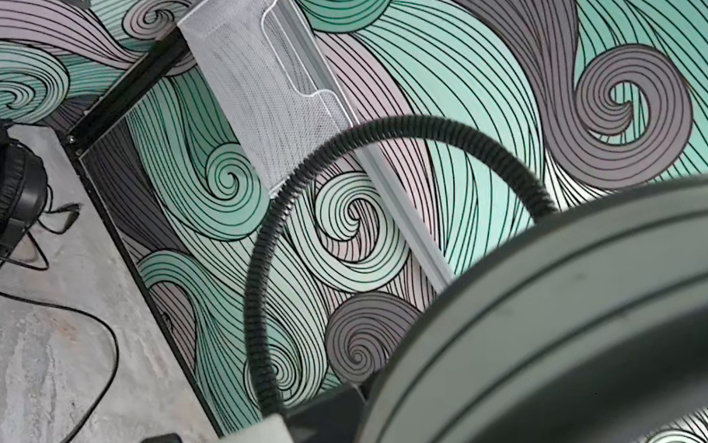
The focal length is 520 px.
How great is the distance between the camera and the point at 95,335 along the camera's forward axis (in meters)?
0.71

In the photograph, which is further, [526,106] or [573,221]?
[526,106]

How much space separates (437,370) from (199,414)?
80.3cm

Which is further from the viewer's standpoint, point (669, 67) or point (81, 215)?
point (81, 215)

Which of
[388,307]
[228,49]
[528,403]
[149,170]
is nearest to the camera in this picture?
[528,403]

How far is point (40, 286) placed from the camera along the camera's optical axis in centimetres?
68.2

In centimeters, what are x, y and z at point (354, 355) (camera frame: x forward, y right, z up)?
(80.6, 0.0, -19.1)

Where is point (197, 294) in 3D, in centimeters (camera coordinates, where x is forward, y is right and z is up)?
(88.3, -26.3, -11.5)

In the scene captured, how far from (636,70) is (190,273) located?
71.9cm

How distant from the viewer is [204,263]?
87.4 cm

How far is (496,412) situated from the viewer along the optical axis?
0.169 ft

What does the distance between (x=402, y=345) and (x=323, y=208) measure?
727 millimetres

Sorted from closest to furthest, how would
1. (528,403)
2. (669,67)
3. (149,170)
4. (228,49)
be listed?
(528,403), (669,67), (228,49), (149,170)

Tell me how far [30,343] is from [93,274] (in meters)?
0.15

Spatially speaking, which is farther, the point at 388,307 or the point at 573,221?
the point at 388,307

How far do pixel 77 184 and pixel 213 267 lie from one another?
0.24 meters

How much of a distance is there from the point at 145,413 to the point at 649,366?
771 millimetres

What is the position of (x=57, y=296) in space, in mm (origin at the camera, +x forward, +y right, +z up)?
(699, -391, -92)

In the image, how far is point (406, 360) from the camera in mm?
68

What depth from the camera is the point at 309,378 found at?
83.2 centimetres

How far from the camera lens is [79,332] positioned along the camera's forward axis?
696 mm

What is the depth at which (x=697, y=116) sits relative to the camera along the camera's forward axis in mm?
631

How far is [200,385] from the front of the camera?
892 mm
